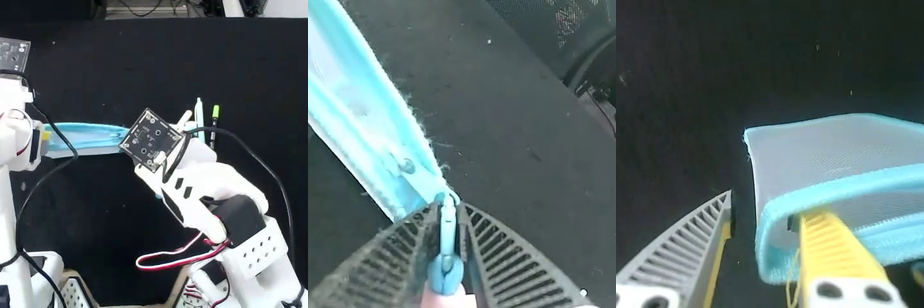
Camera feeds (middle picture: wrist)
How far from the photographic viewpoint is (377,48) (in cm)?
38.2

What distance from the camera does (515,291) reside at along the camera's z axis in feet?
0.28

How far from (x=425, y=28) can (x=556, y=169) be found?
0.22 m

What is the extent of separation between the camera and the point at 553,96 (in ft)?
1.49

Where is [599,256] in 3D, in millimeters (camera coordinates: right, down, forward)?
(140, 104, 373)

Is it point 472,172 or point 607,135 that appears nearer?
point 472,172

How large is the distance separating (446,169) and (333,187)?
3.96 inches

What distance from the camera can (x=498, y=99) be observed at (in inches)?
16.39

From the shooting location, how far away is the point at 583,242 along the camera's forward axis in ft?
1.22

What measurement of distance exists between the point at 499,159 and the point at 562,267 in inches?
4.77

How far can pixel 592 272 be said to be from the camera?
1.185ft

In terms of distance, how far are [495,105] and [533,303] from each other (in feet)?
1.11

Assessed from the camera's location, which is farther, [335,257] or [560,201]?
[560,201]

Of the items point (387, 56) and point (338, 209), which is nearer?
point (338, 209)

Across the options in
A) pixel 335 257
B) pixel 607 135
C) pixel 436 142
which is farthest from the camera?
pixel 607 135

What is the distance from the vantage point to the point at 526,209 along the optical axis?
0.36m

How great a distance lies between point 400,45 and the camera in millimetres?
397

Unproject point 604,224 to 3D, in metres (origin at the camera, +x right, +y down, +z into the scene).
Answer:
(0.153, 0.076, 0.394)

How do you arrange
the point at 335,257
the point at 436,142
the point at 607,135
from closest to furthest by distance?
the point at 335,257 → the point at 436,142 → the point at 607,135

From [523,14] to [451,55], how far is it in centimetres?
29.4

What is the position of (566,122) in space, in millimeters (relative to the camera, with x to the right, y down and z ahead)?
(127, -38, 443)

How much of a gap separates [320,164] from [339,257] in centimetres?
7.7

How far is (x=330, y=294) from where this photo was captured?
0.08m
